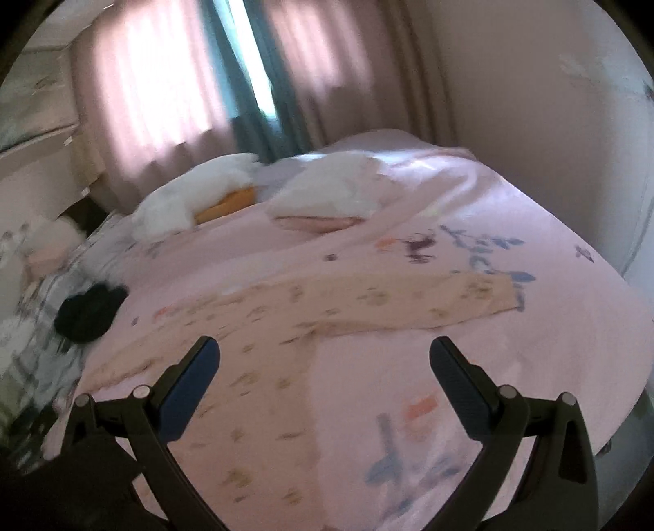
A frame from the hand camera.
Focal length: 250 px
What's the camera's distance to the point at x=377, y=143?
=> 108.1 cm
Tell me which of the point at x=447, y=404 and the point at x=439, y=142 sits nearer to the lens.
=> The point at x=447, y=404
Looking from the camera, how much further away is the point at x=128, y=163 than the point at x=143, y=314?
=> 58.9 cm
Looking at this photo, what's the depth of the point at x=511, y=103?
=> 71.3 cm
